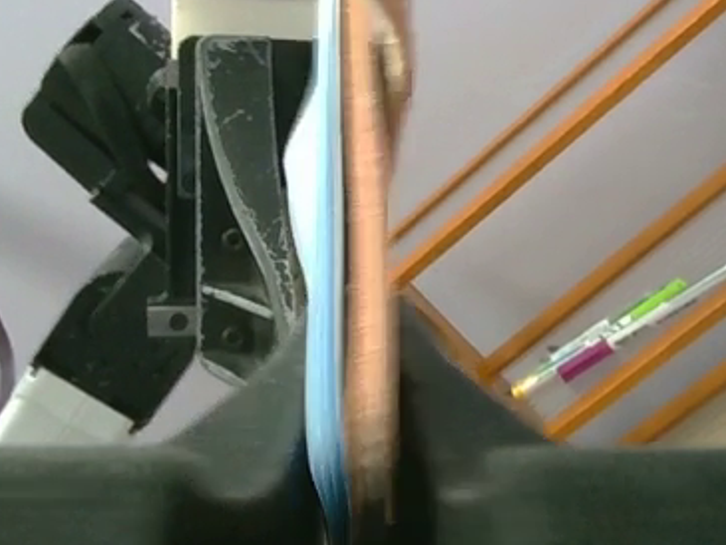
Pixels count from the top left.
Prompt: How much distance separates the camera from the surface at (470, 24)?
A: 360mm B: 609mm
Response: B

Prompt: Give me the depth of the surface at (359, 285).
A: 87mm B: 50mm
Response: A

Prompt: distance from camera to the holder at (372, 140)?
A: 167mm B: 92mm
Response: B

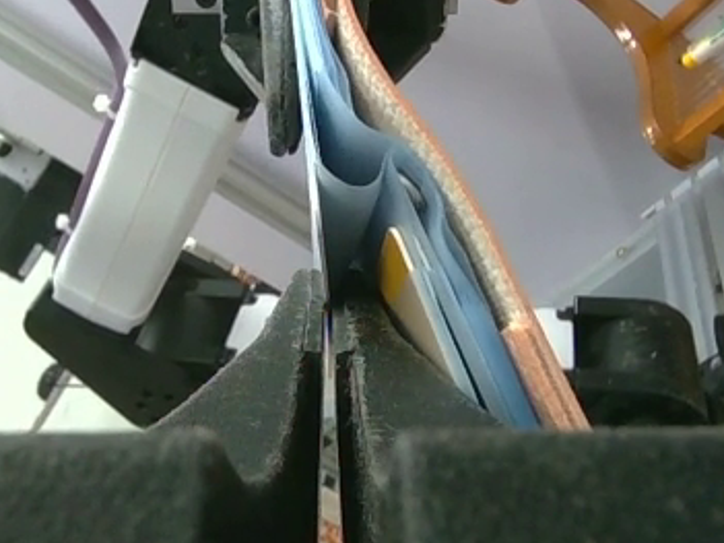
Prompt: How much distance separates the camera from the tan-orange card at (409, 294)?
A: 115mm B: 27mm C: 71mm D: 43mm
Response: A

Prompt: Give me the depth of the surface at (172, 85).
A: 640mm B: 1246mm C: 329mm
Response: C

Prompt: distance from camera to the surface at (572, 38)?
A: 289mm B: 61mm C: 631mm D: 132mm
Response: C

